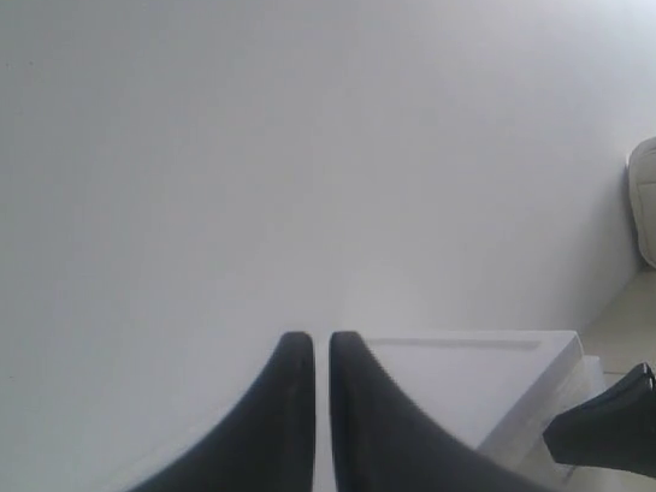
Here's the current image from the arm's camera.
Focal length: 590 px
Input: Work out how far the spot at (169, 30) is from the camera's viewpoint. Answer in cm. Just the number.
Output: 48.8
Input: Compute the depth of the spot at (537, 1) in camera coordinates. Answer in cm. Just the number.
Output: 97.7
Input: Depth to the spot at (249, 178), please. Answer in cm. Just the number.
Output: 53.6
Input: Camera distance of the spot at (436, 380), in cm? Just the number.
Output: 44.5
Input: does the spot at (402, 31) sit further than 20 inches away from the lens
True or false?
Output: true
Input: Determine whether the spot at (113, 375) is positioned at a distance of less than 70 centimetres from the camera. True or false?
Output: true
